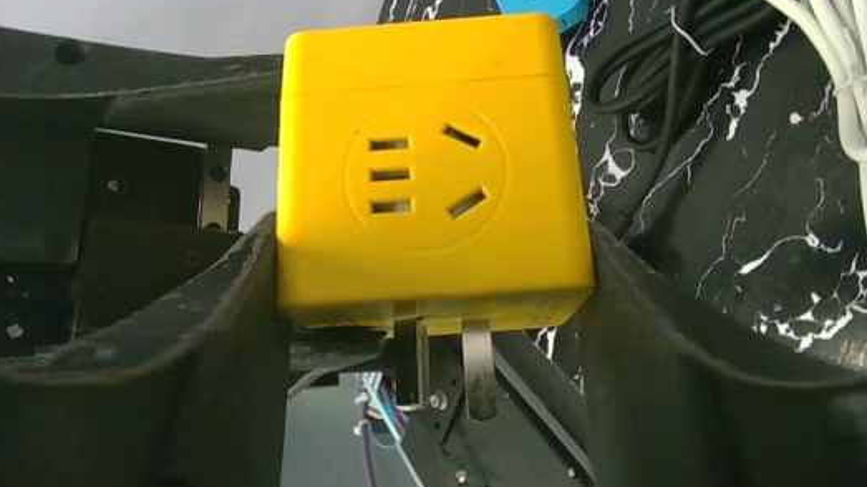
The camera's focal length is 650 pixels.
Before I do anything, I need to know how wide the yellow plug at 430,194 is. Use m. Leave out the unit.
0.057

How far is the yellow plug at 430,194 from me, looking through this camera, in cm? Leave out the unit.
12.1

